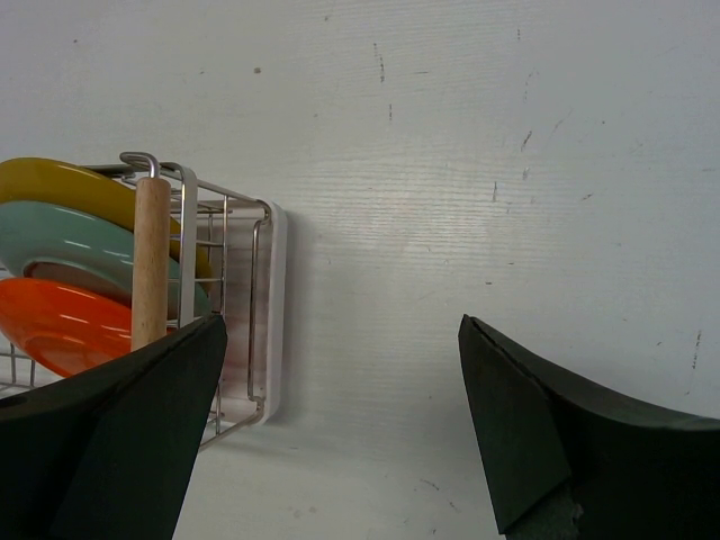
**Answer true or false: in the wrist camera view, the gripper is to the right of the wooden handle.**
true

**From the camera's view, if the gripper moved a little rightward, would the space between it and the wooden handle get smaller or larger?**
larger

